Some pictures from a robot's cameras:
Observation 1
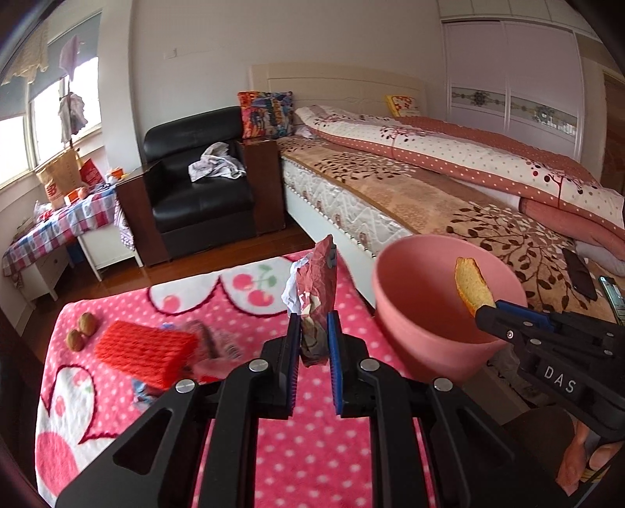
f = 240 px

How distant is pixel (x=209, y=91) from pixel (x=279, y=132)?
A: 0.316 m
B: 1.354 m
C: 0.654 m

C

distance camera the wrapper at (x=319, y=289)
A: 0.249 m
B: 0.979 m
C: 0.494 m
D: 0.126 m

D

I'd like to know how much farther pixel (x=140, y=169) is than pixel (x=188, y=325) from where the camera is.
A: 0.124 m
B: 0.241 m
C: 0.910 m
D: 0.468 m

C

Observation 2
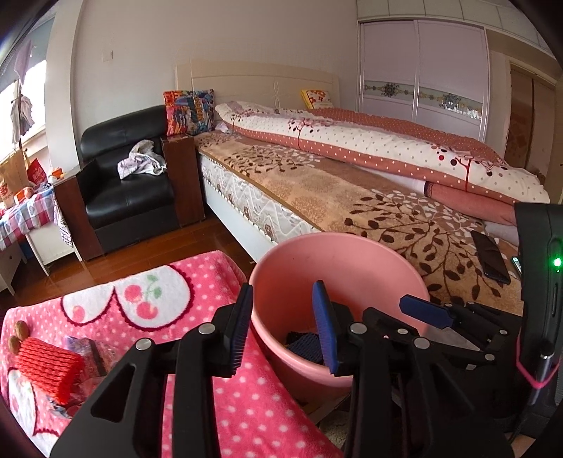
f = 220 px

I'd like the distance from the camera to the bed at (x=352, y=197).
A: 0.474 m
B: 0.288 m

A

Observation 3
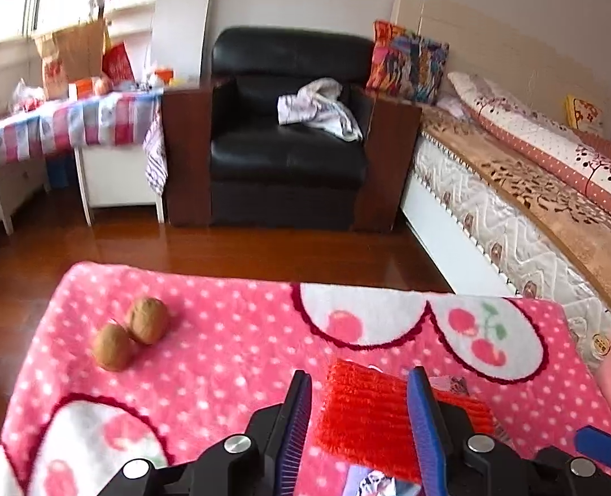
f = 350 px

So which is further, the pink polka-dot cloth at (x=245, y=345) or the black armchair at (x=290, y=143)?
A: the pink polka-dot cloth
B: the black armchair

B

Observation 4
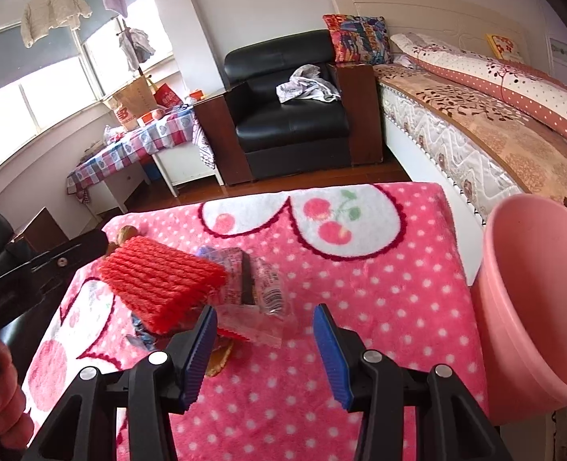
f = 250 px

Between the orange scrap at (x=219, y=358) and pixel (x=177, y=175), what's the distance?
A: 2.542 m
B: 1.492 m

B

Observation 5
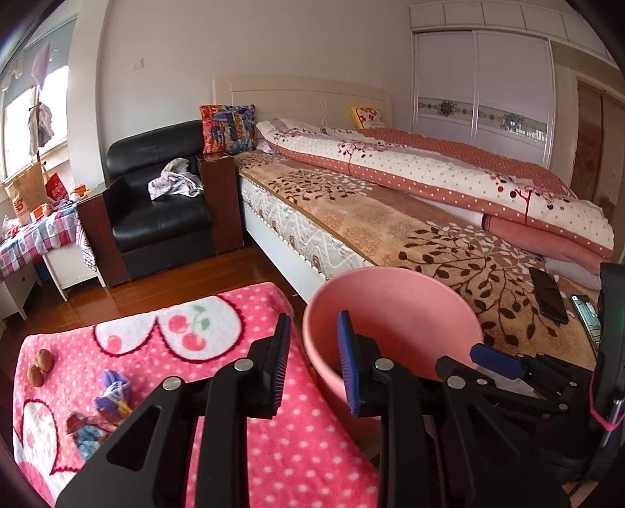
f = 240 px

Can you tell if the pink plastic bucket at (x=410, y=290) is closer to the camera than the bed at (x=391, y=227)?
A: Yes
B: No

A

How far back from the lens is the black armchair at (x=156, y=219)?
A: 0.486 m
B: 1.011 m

B

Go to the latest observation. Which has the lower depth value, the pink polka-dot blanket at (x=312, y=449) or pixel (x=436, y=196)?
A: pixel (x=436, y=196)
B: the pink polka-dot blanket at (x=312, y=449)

B

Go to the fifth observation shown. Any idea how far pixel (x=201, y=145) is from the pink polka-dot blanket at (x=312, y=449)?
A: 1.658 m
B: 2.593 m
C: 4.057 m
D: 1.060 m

A

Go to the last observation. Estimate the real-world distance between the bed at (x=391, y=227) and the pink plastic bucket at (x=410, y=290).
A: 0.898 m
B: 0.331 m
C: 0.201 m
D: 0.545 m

C

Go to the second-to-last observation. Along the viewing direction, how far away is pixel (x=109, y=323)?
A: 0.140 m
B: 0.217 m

B

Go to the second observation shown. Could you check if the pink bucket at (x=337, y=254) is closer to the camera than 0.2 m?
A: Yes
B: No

B

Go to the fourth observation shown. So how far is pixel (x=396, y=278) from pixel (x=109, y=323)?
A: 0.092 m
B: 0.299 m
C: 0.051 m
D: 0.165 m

B

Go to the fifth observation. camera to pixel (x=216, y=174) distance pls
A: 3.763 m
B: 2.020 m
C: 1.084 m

C

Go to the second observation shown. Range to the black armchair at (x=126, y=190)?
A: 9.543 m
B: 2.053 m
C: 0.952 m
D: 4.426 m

C

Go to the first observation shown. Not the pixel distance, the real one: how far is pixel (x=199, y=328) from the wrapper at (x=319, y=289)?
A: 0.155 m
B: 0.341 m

A

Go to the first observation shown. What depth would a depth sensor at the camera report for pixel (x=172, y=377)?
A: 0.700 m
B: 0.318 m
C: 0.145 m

C

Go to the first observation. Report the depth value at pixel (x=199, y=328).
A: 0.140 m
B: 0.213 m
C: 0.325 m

B

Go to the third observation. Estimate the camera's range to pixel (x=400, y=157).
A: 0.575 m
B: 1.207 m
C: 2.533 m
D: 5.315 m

B

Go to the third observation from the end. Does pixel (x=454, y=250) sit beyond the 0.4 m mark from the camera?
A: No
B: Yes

B

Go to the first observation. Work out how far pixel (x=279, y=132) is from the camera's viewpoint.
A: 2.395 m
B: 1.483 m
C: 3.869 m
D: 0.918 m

B

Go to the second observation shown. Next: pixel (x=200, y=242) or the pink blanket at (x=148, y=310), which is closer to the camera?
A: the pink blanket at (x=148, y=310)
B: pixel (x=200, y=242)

A

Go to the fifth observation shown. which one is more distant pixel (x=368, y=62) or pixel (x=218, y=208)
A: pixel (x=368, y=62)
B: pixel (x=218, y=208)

A

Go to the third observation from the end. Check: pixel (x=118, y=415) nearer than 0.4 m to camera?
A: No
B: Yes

B

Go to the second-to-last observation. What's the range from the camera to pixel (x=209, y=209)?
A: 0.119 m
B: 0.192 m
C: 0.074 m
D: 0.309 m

D

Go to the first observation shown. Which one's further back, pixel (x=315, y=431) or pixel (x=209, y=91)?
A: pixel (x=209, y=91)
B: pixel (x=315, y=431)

A

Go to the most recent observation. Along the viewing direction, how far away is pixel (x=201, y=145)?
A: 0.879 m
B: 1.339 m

B

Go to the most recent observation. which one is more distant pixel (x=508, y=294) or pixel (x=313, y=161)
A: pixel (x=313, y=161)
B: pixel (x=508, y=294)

A

